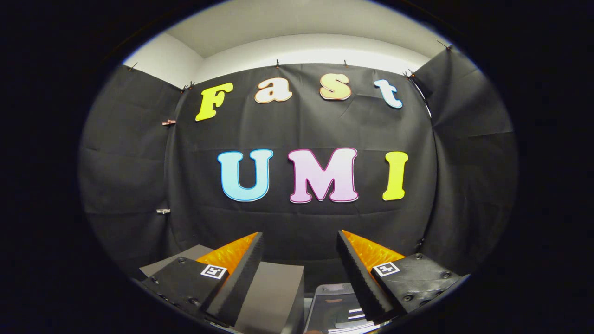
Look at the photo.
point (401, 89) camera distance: 68.7 cm.
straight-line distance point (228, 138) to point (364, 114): 74.7 cm.
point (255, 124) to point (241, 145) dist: 14.6 cm.
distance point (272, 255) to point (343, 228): 42.6 cm.
